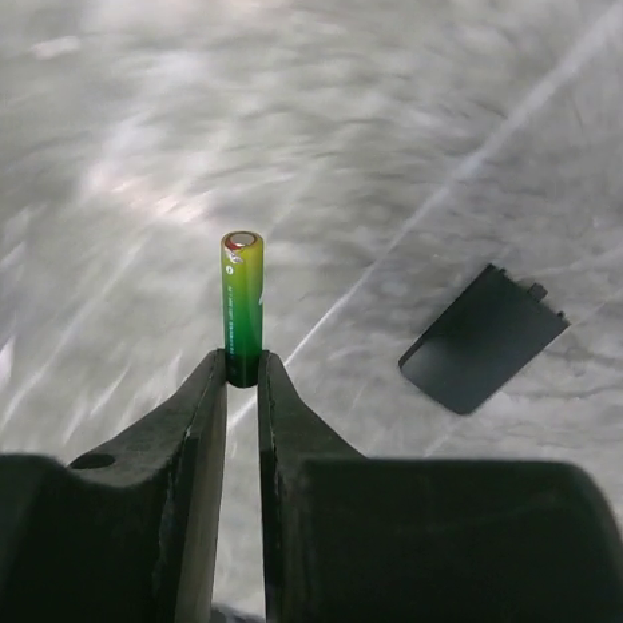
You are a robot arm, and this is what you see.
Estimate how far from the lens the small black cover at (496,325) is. 200 mm.
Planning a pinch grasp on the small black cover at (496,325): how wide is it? 38 mm.
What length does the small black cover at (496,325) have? 60 mm.
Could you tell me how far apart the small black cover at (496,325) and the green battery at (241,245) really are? 125 mm.
